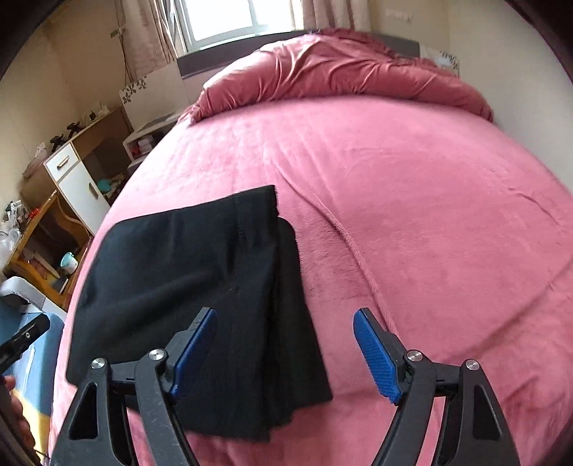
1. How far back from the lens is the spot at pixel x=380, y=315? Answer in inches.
7.9 inches
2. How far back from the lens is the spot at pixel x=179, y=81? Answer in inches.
43.7 inches
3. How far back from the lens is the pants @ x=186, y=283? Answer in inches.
7.3 inches
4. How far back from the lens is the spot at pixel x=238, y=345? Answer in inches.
5.6 inches
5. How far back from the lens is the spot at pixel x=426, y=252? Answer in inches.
9.4 inches
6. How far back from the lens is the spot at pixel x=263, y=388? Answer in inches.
4.7 inches
